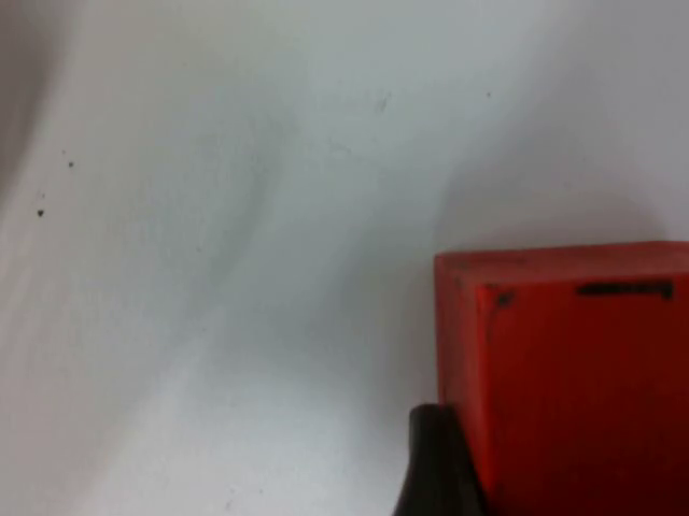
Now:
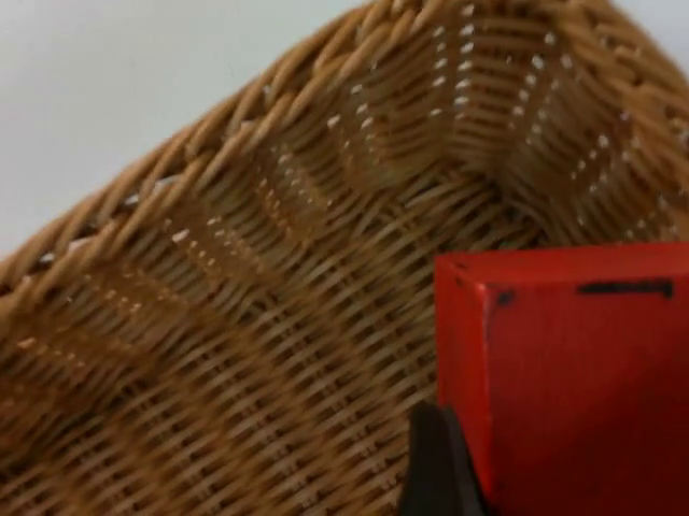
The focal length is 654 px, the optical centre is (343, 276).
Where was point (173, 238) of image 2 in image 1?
out of view
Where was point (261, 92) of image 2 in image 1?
out of view
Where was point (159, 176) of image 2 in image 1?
out of view
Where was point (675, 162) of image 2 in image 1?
out of view
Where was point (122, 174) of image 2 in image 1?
out of view
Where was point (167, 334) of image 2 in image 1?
out of view
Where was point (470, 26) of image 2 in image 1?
out of view
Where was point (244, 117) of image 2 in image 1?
out of view
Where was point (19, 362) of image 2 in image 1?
out of view
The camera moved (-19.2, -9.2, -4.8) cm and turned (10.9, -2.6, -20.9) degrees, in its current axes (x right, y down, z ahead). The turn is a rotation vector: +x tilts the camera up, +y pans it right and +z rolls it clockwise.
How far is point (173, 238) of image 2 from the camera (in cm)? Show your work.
In image 1: out of view, so can't triangulate
Depth ≈ 17.1 cm
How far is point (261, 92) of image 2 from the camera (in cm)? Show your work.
In image 1: out of view, so can't triangulate
Depth ≈ 15.9 cm
